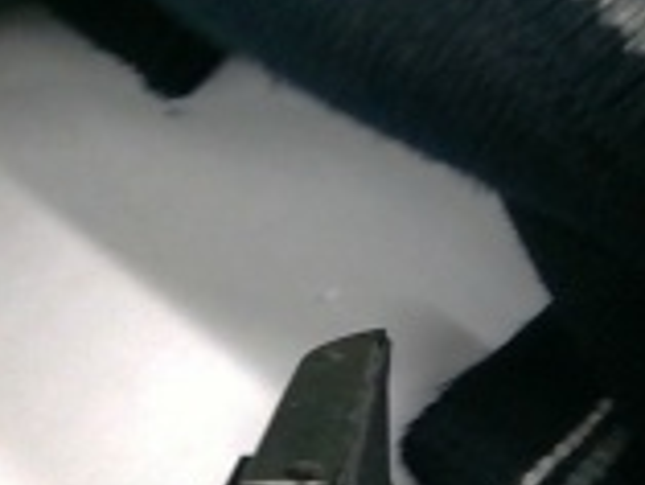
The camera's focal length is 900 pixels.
(1) How much distance separates the camera from pixel <380, 6>?
A) 1.1 inches
B) 2.8 inches
C) 4.3 inches
D) 1.8 inches
Solution: C)
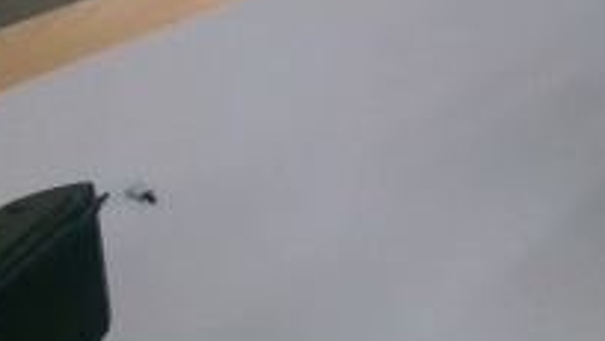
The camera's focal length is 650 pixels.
(2) How much distance separates the camera from pixel <541, 99>?
A) 15.7 inches
B) 7.2 inches
Solution: A)
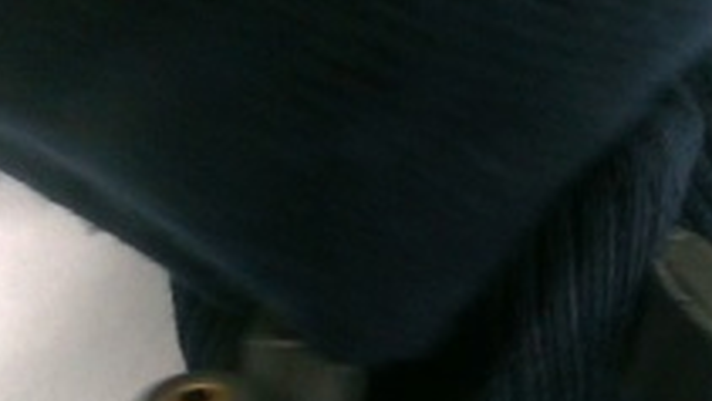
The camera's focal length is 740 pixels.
(3) How much distance separates the camera from pixel <248, 146>?
A) 3.0 inches
B) 1.7 inches
Solution: A)
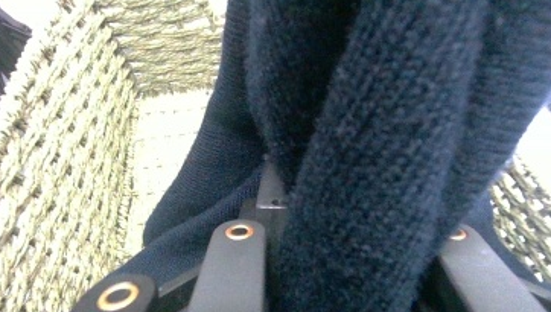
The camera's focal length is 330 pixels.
(4) How much distance separates the camera from pixel <22, 139>?
A) 12.1 inches
B) 6.0 inches
Solution: B)
